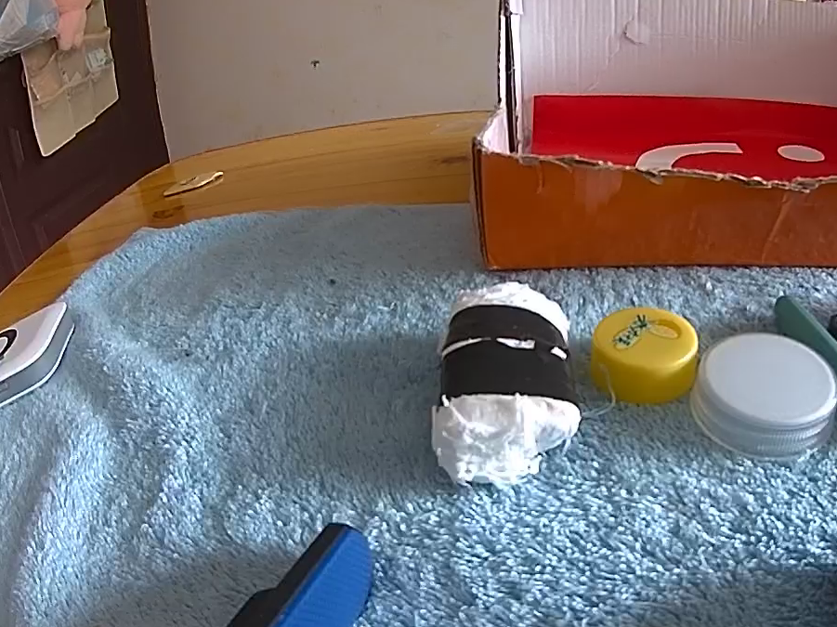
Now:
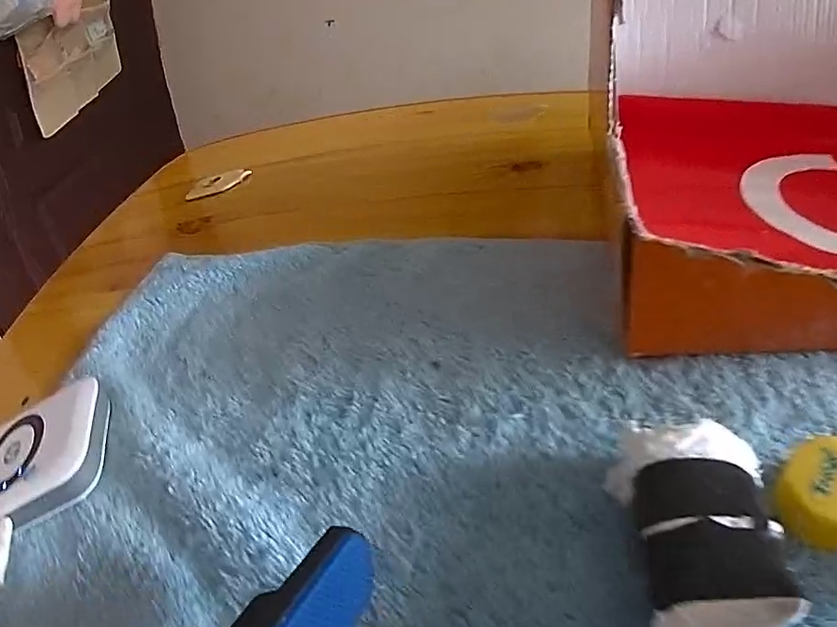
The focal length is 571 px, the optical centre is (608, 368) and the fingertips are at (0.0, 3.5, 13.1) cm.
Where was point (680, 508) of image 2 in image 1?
[472, 333]
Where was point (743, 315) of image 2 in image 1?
[588, 227]
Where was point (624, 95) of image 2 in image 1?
[536, 92]
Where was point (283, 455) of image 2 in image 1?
[198, 344]
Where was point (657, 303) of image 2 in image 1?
[504, 213]
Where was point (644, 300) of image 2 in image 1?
[493, 211]
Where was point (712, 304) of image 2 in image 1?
[554, 214]
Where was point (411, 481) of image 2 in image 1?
[288, 354]
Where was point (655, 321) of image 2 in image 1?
[505, 232]
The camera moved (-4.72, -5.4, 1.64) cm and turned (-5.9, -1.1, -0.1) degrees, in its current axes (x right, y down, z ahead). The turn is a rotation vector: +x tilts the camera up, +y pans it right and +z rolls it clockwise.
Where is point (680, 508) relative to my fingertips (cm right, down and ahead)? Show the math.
In image 1: (472, 333)
Lens distortion: small
Without the rotation = (472, 333) rotated by (5.9, 1.1, 0.1) degrees = (482, 273)
Shift in y = 273 - 508 = -235 px
Pixels from centre = 273 - 368 = -95 px
Depth = (focal length × move down - pixels from centre × move ahead) / shift = (571 × (-5.4) - (-95) × 1.64) / (-235) = (-3083.4 - (-155.8)) / (-235) = -2927.6 / (-235) = 12.5 cm
Right of the camera = (x - centre x) × depth / focal length = (680 - 608) × 12.5 / 571 = 1.6 cm
Down from the camera = (y - centre y) × depth / focal length = (508 - 368) × 12.5 / 571 = 3.1 cm
Offset = (right, down, depth) - fingertips = (1.6, 3.1, 12.5) - (0.0, 3.5, 13.1) = (1.6, -0.4, -0.6) cm
If I closed now, would that point be between the fingertips? yes
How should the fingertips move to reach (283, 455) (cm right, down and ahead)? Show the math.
In image 1: (198, 344)
Lens distortion: too large to triangulate
Estimated depth ≈ 15.7 cm
Right of the camera ≈ -10.2 cm
Down from the camera ≈ 2.7 cm
Offset = (right, down, depth) - fingertips = (-10.2, 2.7, 15.7) - (0.0, 3.5, 13.1) = (-10.2, -0.8, 2.6) cm
If I closed now, would that point be between the fingertips? no
